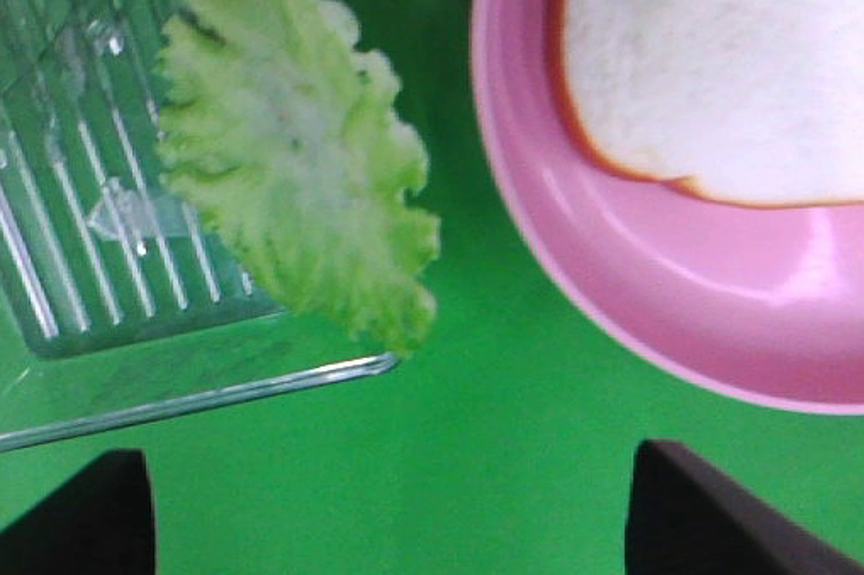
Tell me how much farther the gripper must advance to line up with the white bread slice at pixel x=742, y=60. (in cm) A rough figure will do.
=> 12 cm
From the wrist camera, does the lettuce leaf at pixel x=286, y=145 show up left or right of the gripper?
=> Left
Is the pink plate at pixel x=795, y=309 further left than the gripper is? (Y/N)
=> N
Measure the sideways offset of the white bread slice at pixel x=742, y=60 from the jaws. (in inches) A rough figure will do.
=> Right: 4 in
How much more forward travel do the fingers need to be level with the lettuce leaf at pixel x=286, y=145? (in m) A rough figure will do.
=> 0.13 m
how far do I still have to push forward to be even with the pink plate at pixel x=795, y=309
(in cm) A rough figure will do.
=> 13 cm
